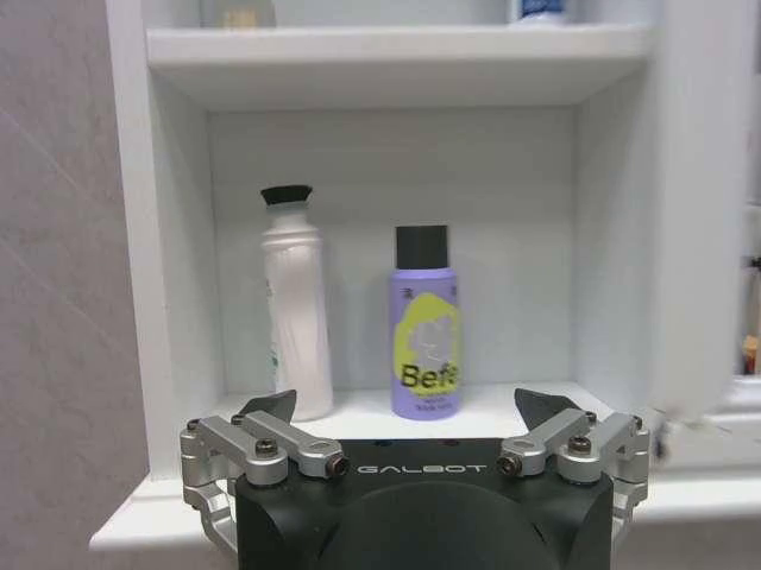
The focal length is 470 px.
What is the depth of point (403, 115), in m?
0.336
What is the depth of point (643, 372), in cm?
25.8
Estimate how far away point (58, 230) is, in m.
0.347
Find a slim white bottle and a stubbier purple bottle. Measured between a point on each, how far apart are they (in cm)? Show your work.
Slim white bottle: at (297, 318), depth ≈ 28.9 cm
Stubbier purple bottle: at (425, 323), depth ≈ 28.6 cm
Offset in the image plane ≈ 7.8 cm
Depth offset = 28.9 - 28.6 = 0.3 cm
Straight-line distance = √(offset in the image plane² + depth offset²) = √(7.8² + 0.3²) = 7.8 cm
